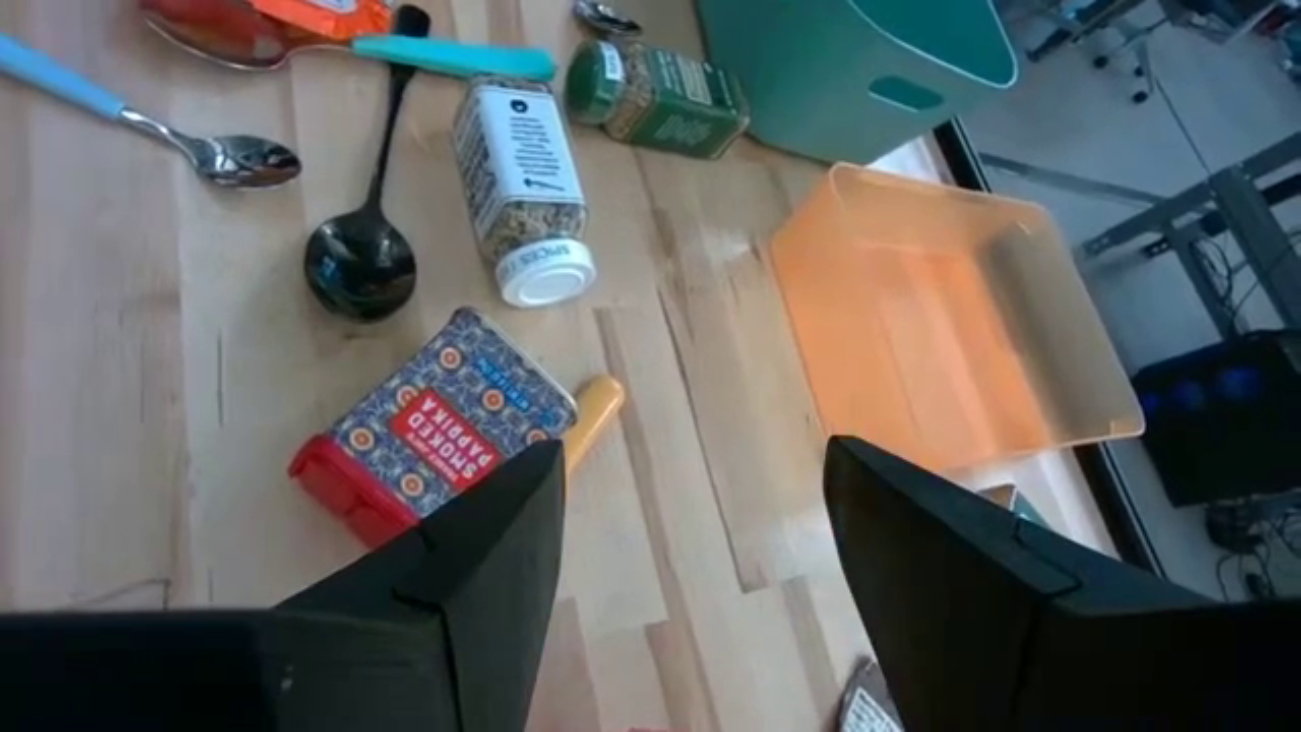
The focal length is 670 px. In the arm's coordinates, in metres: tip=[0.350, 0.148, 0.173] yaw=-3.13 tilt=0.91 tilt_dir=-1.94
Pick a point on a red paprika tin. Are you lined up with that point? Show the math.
Red paprika tin: pixel (434, 432)
Going straight down, the gripper lands at: (467, 600)
Error right in the picture: about -0.027 m
Error up in the picture: about 0.051 m
Picture right, in the arm's axes = (cos(yaw), sin(yaw)) = (cos(-3.13), sin(-3.13)) = (-1.000, -0.012)
Picture up, in the arm's axes = (-sin(yaw), cos(yaw)) = (0.012, -1.000)
Move = error right * picture right + error up * picture up = -0.027 * (-1.000, -0.012) + 0.051 * (0.012, -1.000) = (0.028, -0.051) m
Goal = tip + move = (0.350, 0.148) + (0.028, -0.051) = (0.378, 0.097) m
Distance to move = sqrt(0.028^2 + (-0.051)^2) = 0.058 m
Lined up (within 0.02 m)? 0.058 >= 0.02, so no
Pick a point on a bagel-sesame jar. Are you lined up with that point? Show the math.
Bagel-sesame jar: pixel (517, 184)
Going straight down, the gripper lands at: (467, 600)
Error right in the picture: about -0.008 m (measured in the arm's xy plane; from this camera angle, the point appears right of the landing spot)
Error up in the picture: about 0.172 m
Picture right, in the arm's axes = (cos(yaw), sin(yaw)) = (cos(-3.13), sin(-3.13)) = (-1.000, -0.012)
Picture up, in the arm's axes = (-sin(yaw), cos(yaw)) = (0.012, -1.000)
Move = error right * picture right + error up * picture up = -0.008 * (-1.000, -0.012) + 0.172 * (0.012, -1.000) = (0.010, -0.172) m
Goal = tip + move = (0.350, 0.148) + (0.010, -0.172) = (0.360, -0.024) m
Distance to move = sqrt(0.010^2 + (-0.172)^2) = 0.172 m
Lined up (within 0.02 m)? 0.172 >= 0.02, so no
